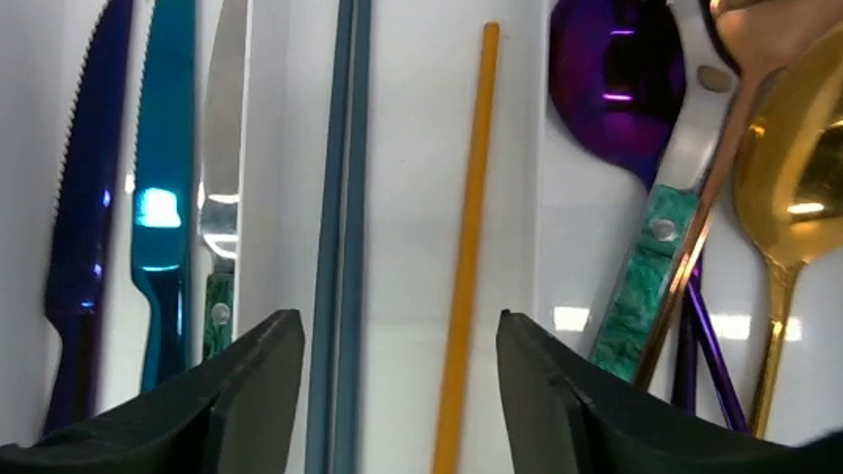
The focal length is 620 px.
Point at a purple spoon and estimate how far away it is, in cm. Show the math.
Location: (615, 68)
Edge pixels: (549, 80), (684, 80)
Span in the image = 684 − 549 = 135 px
Physical span ≈ 3.6 cm
Distance = focal length × physical span ÷ span in the image = 620 × 3.6 ÷ 135 = 16.5 cm
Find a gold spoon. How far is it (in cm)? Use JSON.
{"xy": [817, 166], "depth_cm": 15.7}
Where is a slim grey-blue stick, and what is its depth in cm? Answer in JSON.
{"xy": [327, 279], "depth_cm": 19.2}
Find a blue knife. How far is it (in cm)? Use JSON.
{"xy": [163, 163], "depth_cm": 19.9}
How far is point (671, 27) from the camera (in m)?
0.168
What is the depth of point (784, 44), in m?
0.158
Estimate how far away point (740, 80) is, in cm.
16.6
